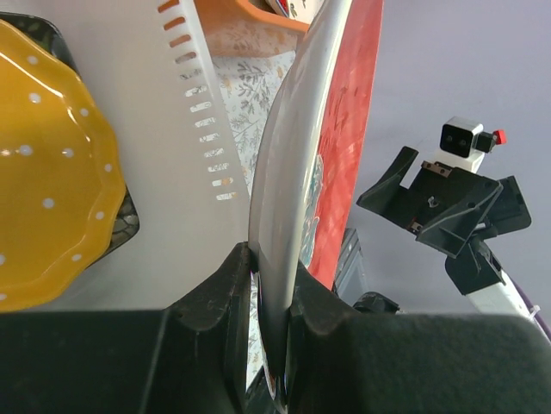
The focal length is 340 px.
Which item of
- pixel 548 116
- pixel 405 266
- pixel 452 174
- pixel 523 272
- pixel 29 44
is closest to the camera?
pixel 29 44

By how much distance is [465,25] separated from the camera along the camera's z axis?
57.1 cm

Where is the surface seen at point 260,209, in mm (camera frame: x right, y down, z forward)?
(-3, 0, 108)

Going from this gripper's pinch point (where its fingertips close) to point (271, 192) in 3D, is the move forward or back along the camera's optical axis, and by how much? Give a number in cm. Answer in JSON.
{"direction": "back", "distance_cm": 4.7}

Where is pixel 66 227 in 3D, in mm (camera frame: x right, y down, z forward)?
(-157, 13, 260)

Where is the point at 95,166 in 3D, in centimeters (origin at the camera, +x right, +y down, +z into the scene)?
(-14.5, -3.6, 28.1)

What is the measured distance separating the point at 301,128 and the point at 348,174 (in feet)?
0.581

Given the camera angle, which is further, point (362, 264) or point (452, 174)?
point (362, 264)

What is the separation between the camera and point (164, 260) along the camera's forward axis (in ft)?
0.989

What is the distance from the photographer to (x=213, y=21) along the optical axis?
284mm

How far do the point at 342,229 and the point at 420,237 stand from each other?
157 millimetres

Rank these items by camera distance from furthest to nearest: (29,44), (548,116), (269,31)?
(548,116), (269,31), (29,44)

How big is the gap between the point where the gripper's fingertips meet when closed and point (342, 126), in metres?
0.136

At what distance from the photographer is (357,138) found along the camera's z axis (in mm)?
258

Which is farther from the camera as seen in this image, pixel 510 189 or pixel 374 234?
pixel 374 234

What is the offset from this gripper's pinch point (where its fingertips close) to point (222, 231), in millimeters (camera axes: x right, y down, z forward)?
(-36, -1, 126)

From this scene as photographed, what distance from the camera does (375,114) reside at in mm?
711

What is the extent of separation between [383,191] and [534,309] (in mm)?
286

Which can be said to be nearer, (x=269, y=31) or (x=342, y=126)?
(x=342, y=126)

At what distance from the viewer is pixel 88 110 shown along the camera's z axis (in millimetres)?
271

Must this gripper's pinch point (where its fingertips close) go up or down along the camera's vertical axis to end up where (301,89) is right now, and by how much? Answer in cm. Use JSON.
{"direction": "up", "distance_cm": 5.2}

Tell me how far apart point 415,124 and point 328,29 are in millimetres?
669

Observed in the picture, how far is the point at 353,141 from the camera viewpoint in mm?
258

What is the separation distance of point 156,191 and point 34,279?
110 mm

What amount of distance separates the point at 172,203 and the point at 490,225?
42.1 cm

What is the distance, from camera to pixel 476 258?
46.1cm

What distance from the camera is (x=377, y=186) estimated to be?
0.435m
